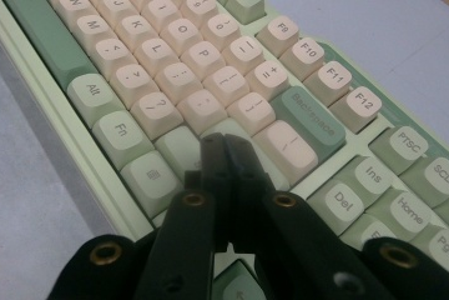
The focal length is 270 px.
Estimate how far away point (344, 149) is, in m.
0.13
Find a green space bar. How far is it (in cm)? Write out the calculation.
Pixel: (67, 61)
Opposite edges: (34, 47), (65, 26)
Size in pixels = √((65 - 34)² + (47 - 26)²) = 37 px
Actual size ≈ 1.8 cm
Distance from the camera = focal length × actual size / size in pixels = 270 × 1.8 / 37 = 13.1 cm
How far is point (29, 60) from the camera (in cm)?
12.7
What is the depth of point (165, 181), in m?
0.10
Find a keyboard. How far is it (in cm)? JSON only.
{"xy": [155, 73], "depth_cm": 12.9}
